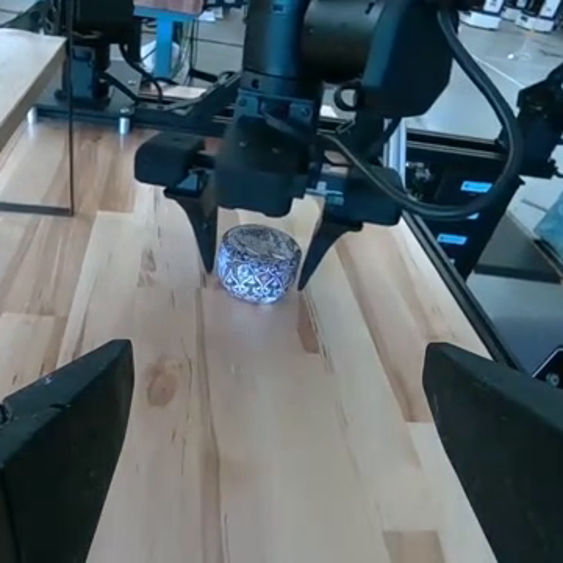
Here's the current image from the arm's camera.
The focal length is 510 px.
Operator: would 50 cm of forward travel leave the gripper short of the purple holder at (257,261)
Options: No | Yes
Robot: No
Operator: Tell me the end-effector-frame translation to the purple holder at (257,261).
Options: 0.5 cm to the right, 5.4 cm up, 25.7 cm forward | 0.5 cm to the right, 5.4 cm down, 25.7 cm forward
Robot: 0.5 cm to the right, 5.4 cm down, 25.7 cm forward
